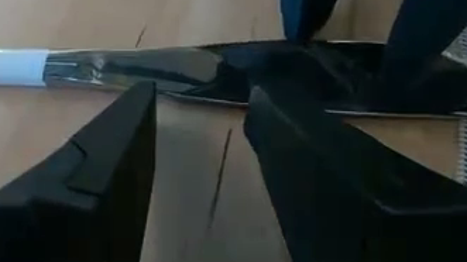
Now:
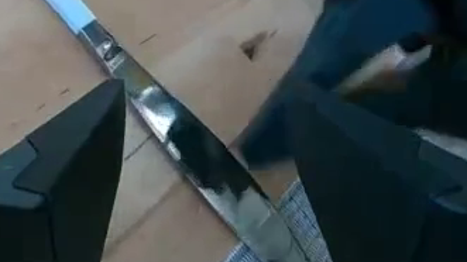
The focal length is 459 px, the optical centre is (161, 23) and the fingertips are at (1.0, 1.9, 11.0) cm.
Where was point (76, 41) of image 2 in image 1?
[50, 90]
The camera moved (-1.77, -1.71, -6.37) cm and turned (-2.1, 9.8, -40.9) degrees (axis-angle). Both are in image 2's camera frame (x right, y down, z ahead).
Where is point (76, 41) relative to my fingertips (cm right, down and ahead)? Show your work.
Match in image 1: (50, 90)
Lens distortion: small
With the camera's turn undone = (50, 90) rotated by (2.1, -9.8, 40.9) degrees = (-43, -44)
Disparity in x = -43 − 76 = -119 px
Pixels from centre = -43 − 161 = -204 px
Depth = (focal length × move right − pixels from centre × move ahead) / disparity = (459 × (-1.77) − (-204) × (-6.37)) / (-119) = (-812.43 − 1299.48) / (-119) = -2111.91 / (-119) = 17.7 cm
Right of the camera = (x − centre x) × depth / focal length = (76 − 161) × 17.7 / 459 = -3.3 cm
Down from the camera = (y − centre y) × depth / focal length = (41 − 23) × 17.7 / 459 = 0.7 cm
From the fingertips = (right, down, depth) − fingertips = (-3.3, 0.7, 17.7) − (1.0, 1.9, 11.0) = (-4.3, -1.2, 6.7) cm
Would the fingertips close on that exact spot? no
